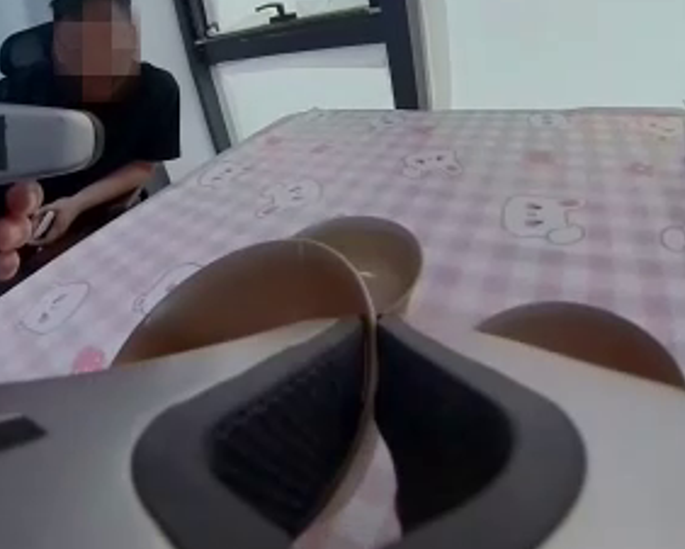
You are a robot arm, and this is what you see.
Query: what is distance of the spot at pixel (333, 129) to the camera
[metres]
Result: 0.630 metres
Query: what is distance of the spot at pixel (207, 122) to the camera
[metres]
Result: 1.462 metres
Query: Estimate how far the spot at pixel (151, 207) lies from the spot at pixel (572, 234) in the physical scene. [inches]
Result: 21.0 inches
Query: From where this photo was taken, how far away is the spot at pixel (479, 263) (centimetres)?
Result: 30.7 centimetres
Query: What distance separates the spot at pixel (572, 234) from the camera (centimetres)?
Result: 30.1 centimetres
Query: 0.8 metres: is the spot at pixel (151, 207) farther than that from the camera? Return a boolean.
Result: false
